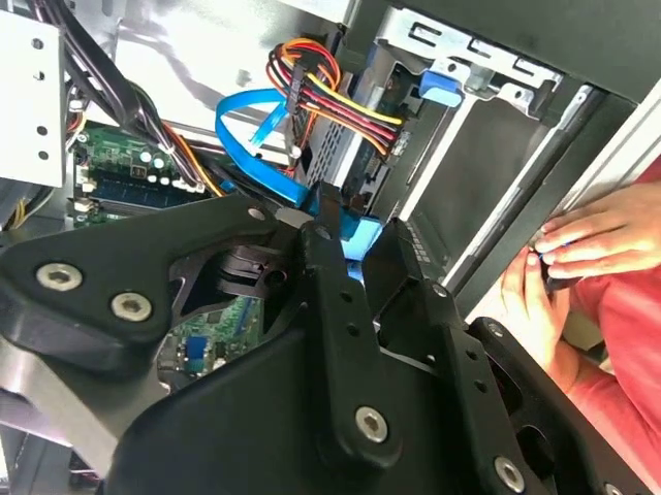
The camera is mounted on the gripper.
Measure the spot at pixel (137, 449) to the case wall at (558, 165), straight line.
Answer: around 0.197 metres
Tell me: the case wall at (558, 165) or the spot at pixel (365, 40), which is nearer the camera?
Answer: the spot at pixel (365, 40)
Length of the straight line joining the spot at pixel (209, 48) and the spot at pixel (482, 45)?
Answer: around 0.209 metres
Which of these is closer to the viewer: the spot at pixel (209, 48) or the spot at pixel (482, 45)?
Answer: the spot at pixel (482, 45)
